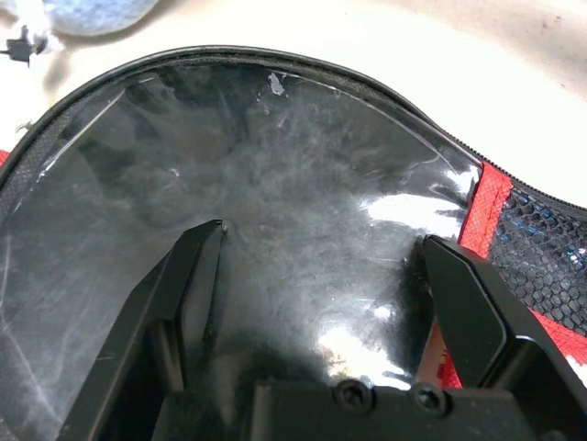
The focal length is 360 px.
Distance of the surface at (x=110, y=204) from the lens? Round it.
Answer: Its depth is about 13cm.
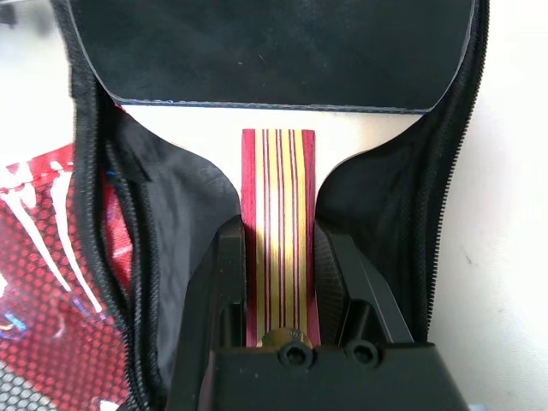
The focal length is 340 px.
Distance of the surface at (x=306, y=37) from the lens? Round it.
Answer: Its depth is about 13cm.
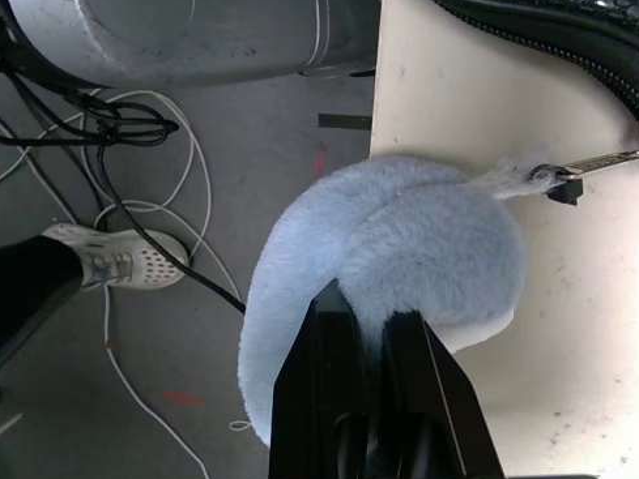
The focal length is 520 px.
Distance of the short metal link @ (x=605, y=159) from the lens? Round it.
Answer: Its depth is about 19cm.
